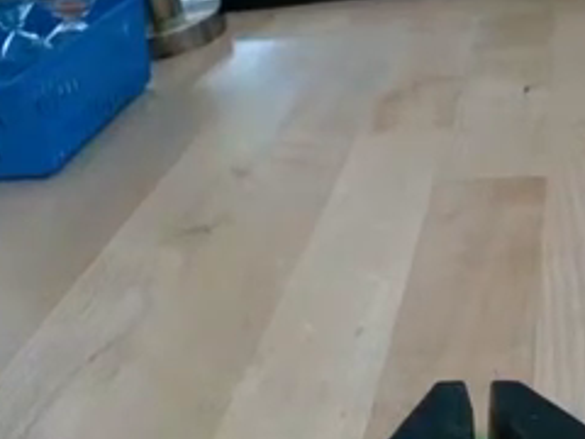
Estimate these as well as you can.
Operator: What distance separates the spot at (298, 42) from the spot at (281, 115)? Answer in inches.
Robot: 5 inches.
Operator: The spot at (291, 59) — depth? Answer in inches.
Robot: 20 inches.
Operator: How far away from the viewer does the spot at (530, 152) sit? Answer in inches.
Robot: 14 inches.
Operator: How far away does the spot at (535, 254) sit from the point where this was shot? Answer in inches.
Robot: 11 inches.
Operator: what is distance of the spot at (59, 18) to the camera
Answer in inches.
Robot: 21 inches.
